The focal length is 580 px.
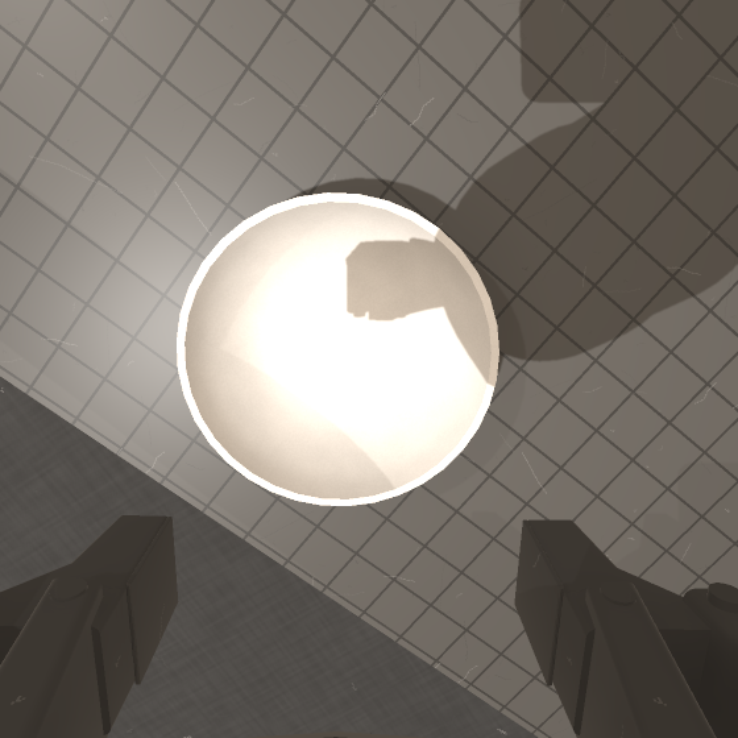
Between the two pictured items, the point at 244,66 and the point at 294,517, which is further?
the point at 294,517

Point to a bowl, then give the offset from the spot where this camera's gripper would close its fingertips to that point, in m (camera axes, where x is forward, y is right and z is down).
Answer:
(338,349), offset (0.134, -0.009, -0.043)

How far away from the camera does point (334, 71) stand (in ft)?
0.710

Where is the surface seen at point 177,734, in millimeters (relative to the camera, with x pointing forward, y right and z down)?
(295, -97, 186)

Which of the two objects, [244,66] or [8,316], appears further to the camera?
[8,316]

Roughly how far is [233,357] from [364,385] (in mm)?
55

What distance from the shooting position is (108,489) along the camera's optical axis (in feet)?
0.852

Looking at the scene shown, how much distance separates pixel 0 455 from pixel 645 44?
1.017 feet

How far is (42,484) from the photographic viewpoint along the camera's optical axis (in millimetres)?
259

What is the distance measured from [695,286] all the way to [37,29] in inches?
10.68

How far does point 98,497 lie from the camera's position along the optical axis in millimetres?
261

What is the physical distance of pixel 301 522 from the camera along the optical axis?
26.5 centimetres

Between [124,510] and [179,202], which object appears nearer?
[179,202]

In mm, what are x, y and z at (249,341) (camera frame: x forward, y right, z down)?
(236, -48, -11)

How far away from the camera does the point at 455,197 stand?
0.229m

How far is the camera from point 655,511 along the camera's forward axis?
0.871 ft

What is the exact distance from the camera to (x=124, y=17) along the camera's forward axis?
0.692 ft

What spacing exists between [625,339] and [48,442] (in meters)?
0.252
